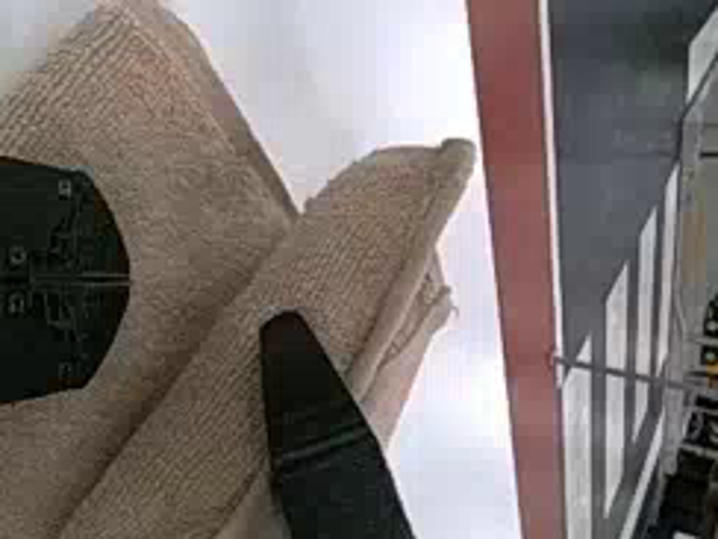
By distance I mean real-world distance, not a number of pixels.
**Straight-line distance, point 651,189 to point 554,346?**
distance from point 651,189 to point 554,346 is roughly 8.0ft

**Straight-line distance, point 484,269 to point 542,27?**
distance from point 484,269 to point 542,27 is roughly 8.7ft

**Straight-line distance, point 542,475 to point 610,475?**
distance from point 542,475 to point 610,475 is roughly 7.0ft

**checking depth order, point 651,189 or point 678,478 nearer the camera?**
Checking point 651,189 against point 678,478, the one with less depth is point 651,189.

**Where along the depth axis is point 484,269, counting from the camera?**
Seen from the camera, point 484,269 lies at a depth of 1.6ft.

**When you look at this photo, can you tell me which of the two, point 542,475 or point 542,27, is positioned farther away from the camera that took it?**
Of the two, point 542,475 and point 542,27, the farther is point 542,475.

